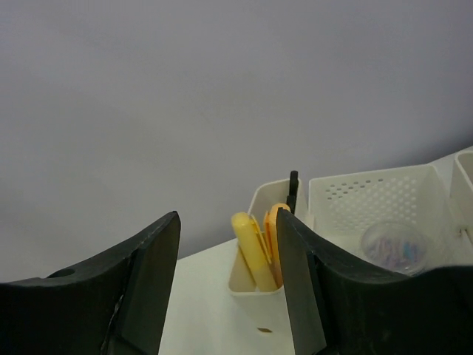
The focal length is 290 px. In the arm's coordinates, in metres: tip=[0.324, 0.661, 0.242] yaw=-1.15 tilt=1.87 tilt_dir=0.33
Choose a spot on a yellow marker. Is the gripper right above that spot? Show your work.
Yellow marker: pixel (245, 225)
Where the gripper would land: (264, 302)
Error right in the image ≈ -0.002 m
Error up in the image ≈ 0.044 m
Image right, in the arm's axes = (cos(yaw), sin(yaw)) = (cos(-1.15), sin(-1.15)) = (0.408, -0.913)
Image up, in the arm's axes = (-sin(yaw), cos(yaw)) = (0.913, 0.408)
Move = error right × image right + error up × image up = -0.002 × (0.408, -0.913) + 0.044 × (0.913, 0.408) = (0.039, 0.020) m
Goal = tip + move = (0.324, 0.661) + (0.039, 0.020) = (0.363, 0.681) m
Length of the move = √(0.039² + 0.020²) = 0.044 m
Lined up (within 0.02 m)? 0.044 ≥ 0.02, so no
